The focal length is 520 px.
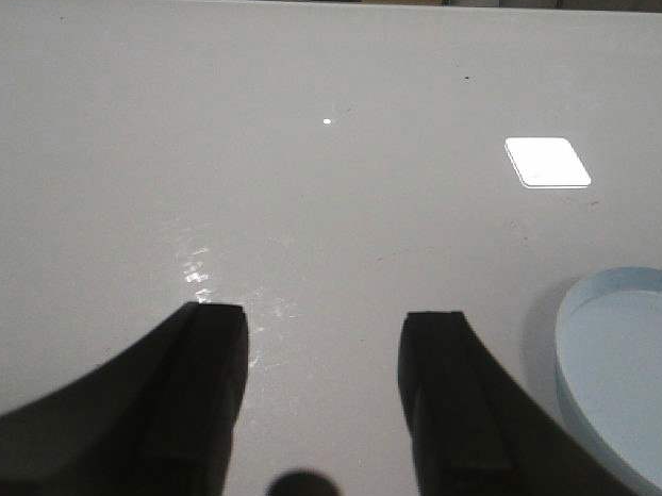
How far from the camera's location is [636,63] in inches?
26.71

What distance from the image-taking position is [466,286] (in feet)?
1.38

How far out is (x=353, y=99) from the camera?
0.58 metres

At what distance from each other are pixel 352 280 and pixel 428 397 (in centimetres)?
32.8

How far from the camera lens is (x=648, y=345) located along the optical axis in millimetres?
397

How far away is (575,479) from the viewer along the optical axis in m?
0.07

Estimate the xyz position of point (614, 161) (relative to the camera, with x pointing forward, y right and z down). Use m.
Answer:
(0.541, 0.294, -0.090)

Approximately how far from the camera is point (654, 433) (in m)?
0.35

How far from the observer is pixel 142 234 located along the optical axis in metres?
0.43

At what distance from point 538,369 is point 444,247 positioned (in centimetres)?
12.1

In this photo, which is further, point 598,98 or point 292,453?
point 598,98

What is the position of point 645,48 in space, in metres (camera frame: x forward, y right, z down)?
(0.707, 0.431, -0.273)

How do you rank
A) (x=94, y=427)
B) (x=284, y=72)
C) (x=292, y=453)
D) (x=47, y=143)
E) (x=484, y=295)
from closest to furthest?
1. (x=94, y=427)
2. (x=292, y=453)
3. (x=484, y=295)
4. (x=47, y=143)
5. (x=284, y=72)

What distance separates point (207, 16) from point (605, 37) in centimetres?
54.5

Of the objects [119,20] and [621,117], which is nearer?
[621,117]

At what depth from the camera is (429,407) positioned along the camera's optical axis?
87 millimetres

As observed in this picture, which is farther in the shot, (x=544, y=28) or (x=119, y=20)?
(x=544, y=28)

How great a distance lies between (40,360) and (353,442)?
0.21 m

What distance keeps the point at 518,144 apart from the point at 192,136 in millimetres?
337

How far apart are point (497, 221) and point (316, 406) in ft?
0.78

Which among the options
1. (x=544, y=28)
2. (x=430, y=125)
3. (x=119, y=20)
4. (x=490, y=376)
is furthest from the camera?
(x=544, y=28)

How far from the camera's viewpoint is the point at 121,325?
0.38 meters

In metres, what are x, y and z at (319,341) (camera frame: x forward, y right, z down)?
(0.380, -0.008, 0.067)
